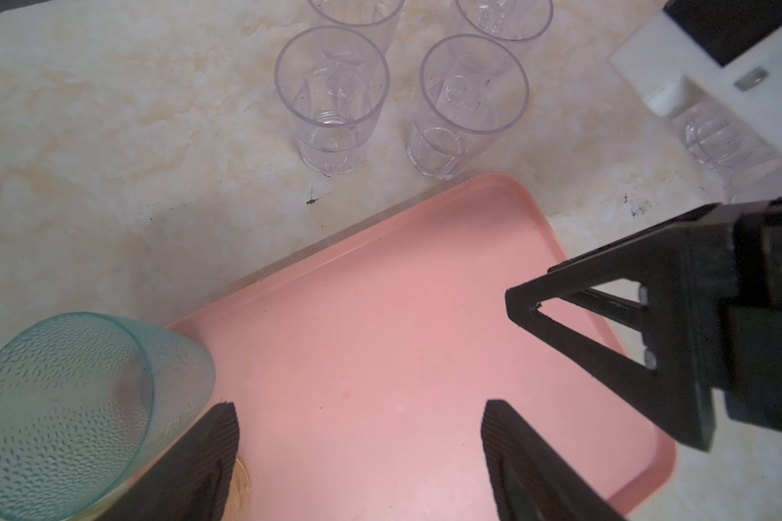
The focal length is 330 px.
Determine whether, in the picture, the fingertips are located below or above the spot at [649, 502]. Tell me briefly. In the picture, the fingertips are above the spot at [649, 502].
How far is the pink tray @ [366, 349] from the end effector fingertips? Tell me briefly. 17.9 cm in a straight line.
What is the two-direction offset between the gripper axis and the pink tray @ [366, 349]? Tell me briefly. It's 1.0 cm right and 11.0 cm down.
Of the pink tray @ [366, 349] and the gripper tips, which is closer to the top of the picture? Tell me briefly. The pink tray @ [366, 349] is nearer the top of the picture than the gripper tips.
